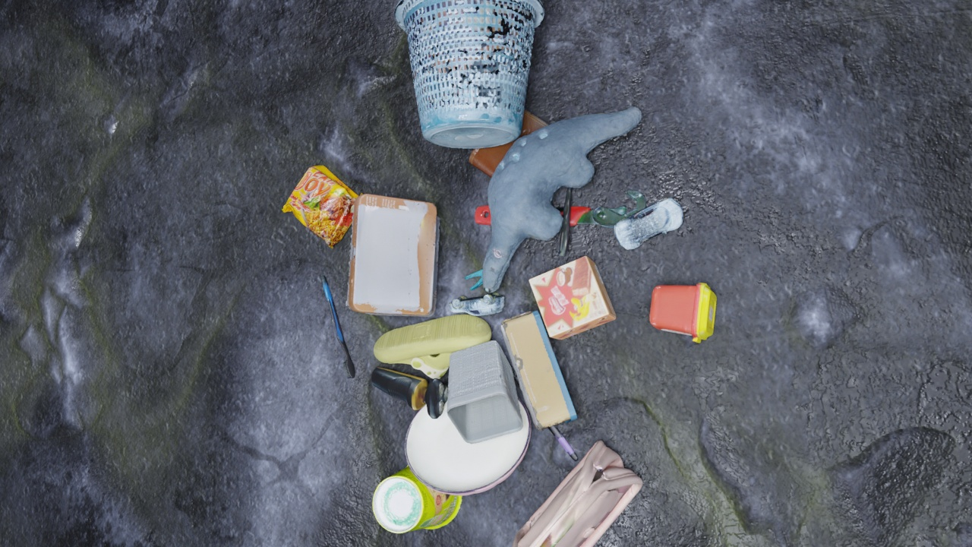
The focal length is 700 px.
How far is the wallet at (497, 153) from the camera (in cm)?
112.7
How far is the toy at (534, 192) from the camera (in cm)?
105.7
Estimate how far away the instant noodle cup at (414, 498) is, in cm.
104.9
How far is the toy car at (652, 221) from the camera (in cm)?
103.3
